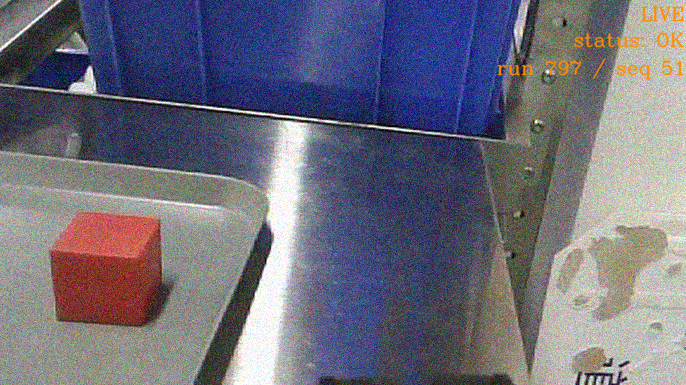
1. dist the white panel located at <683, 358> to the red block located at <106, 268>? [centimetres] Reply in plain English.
Approximately 79.3cm.
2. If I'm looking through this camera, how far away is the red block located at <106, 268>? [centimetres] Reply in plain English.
The depth is 30.1cm.
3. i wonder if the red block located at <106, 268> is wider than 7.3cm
No
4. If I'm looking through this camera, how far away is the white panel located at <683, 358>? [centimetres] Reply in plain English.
92.8cm or so.
